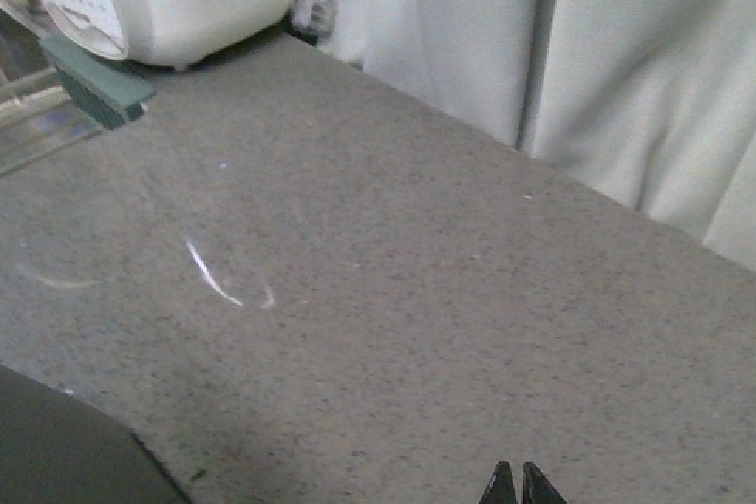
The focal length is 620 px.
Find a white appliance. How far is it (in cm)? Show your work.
Location: (166, 14)
Opposite edges: (51, 14), (285, 14)
Span in pixels = 285 - 51 = 234 px
True span ≈ 20.5 cm
Distance = focal length · true span / span in pixels = 620 · 20.5 / 234 = 54.3 cm
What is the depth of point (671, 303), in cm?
41.0
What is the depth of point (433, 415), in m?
0.35
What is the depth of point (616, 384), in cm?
36.6
